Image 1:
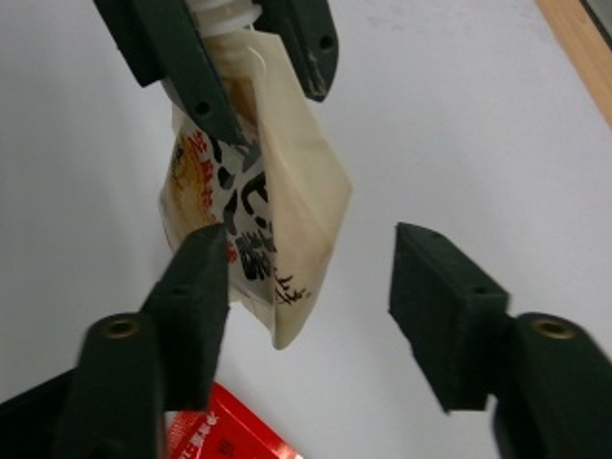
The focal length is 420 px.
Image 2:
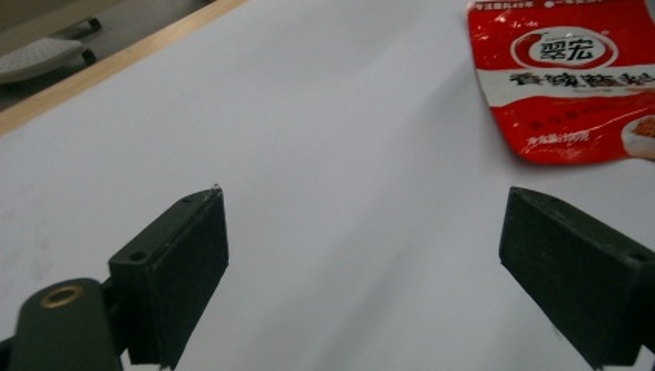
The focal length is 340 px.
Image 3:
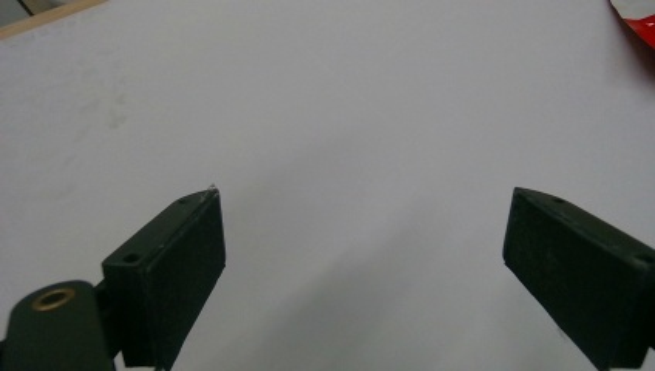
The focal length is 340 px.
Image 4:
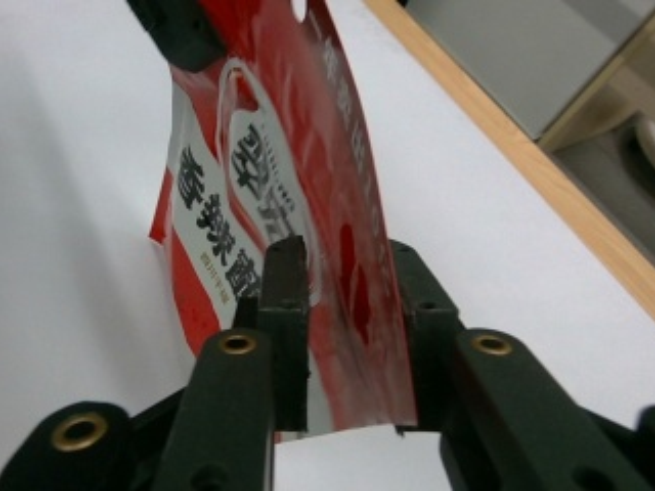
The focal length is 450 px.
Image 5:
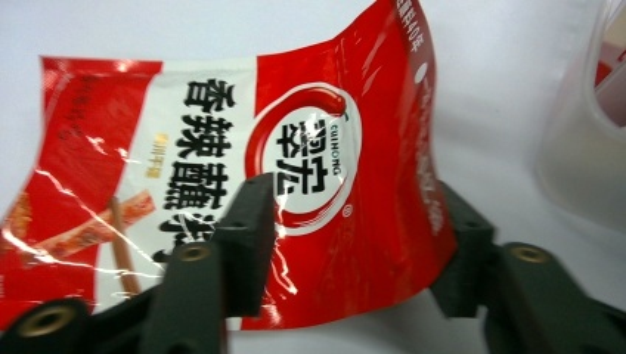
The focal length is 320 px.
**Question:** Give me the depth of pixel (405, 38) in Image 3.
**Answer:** Depth: 9.5 inches.

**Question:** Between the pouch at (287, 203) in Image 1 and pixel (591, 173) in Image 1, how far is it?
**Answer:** Close to 14.3 inches.

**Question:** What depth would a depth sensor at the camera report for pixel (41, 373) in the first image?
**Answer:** Approximately 8.4 inches.

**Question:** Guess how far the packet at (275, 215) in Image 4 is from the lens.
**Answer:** The depth is 5.2 inches.

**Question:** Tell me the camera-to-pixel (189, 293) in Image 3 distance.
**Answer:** Somewhere near 3.0 inches.

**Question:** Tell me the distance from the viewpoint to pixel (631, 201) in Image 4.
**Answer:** About 61.8 inches from the camera.

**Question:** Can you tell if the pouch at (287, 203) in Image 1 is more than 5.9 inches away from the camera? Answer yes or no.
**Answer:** No

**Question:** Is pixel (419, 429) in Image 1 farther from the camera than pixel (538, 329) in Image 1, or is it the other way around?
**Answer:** That's pixel (419, 429) in Image 1.

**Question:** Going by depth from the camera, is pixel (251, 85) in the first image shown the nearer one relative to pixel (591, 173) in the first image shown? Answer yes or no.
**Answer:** Yes

